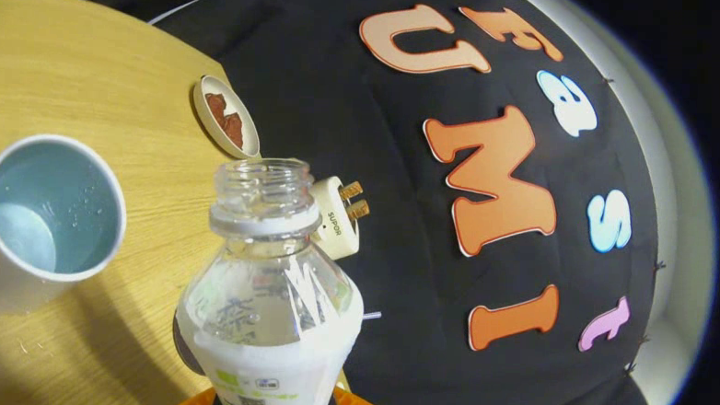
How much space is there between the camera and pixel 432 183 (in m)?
0.689

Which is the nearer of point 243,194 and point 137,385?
point 243,194

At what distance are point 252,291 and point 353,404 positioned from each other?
0.083 meters

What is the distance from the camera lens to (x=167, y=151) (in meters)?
0.361

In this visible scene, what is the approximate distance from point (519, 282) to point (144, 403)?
0.795 metres

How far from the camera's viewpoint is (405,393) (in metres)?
0.682

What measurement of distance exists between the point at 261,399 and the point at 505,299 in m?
0.757

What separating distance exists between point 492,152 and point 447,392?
732 mm

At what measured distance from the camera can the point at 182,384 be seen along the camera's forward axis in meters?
0.191

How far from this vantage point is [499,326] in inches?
26.63

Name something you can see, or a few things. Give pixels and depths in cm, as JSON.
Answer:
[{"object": "small round white coaster", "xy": [226, 116], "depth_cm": 57.5}, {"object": "white cup", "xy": [49, 221], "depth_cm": 12.4}, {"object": "bottle", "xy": [270, 327], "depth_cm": 7.0}, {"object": "tabletop", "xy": [67, 364], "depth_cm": 9.6}, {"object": "white plug", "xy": [338, 216], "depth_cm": 41.5}]

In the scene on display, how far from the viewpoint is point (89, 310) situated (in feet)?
0.462

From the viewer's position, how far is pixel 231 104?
625 mm

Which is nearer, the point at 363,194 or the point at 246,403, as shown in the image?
the point at 246,403

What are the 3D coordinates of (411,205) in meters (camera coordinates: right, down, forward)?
(0.118, 0.005, 0.691)

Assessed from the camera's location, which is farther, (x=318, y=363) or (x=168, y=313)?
(x=168, y=313)

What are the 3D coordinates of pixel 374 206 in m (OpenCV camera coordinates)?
(0.033, 0.010, 0.697)

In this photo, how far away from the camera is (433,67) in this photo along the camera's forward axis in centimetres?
70.2
